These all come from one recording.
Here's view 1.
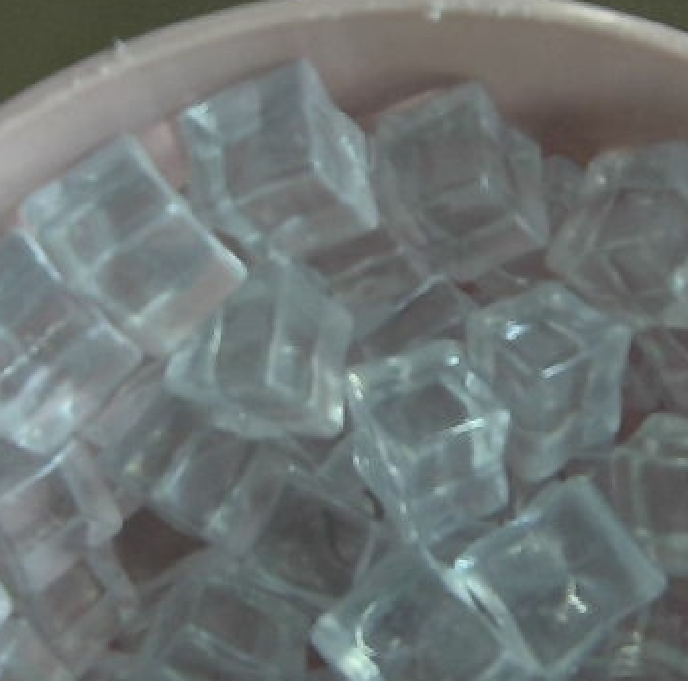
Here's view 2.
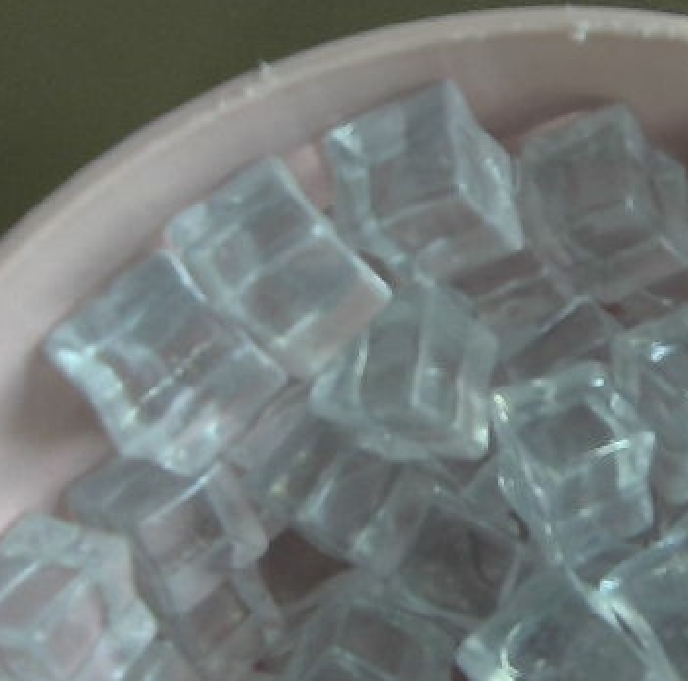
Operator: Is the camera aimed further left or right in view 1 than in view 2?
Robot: Right
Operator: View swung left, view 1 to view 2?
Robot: Yes
